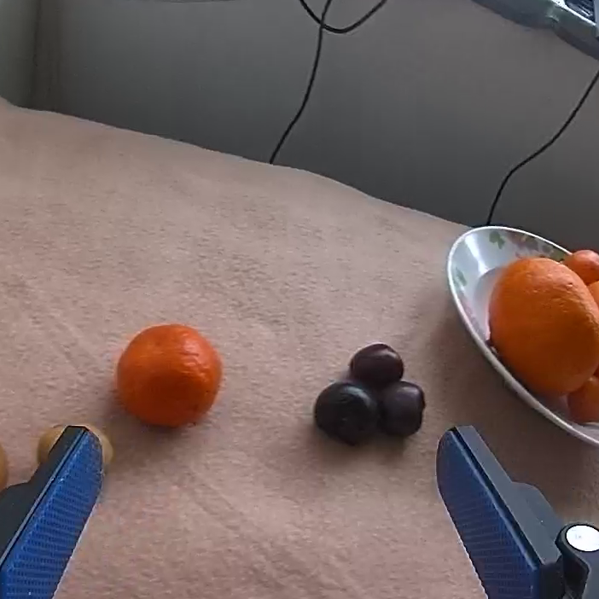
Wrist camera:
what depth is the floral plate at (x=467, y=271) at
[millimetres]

Roughly 299 mm from the viewpoint.

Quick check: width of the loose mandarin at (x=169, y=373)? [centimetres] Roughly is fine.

That'd be about 4 cm.

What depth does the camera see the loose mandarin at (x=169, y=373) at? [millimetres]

Approximately 185 mm.

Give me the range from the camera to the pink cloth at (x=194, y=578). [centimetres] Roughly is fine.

It's about 16 cm away.

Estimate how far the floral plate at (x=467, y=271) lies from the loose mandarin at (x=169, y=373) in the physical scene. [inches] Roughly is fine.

It's about 8 in.

